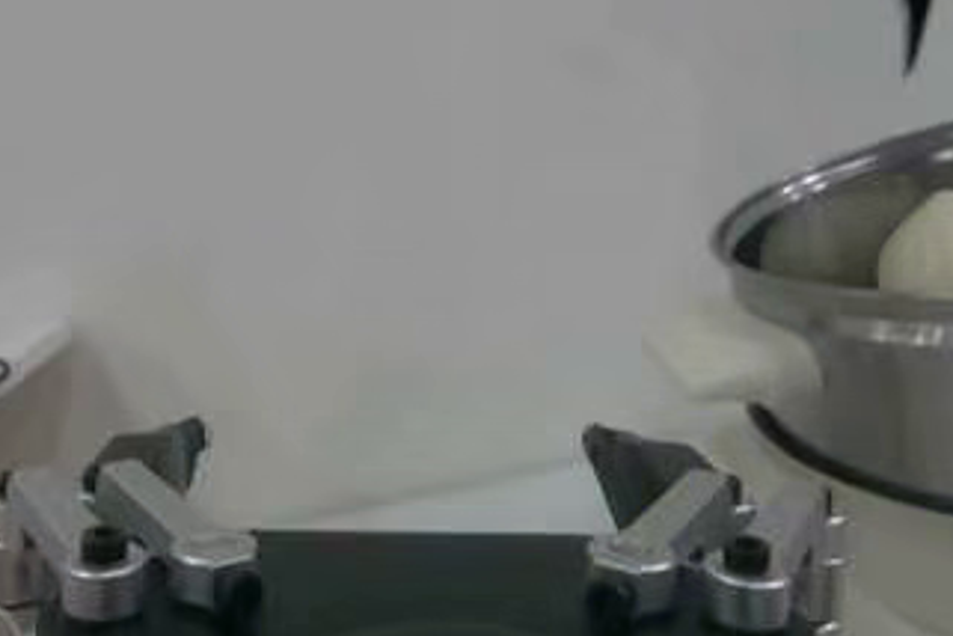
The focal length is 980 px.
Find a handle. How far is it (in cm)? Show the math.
Pixel: (722, 349)
Opposite edges: (645, 349), (809, 349)
Size in pixels = 809 - 645 = 164 px
Actual size ≈ 6.4 cm
Distance = focal length · actual size / size in pixels = 980 · 6.4 / 164 = 38.2 cm
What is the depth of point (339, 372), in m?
0.78
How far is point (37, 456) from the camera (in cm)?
82.2
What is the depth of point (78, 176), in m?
0.79
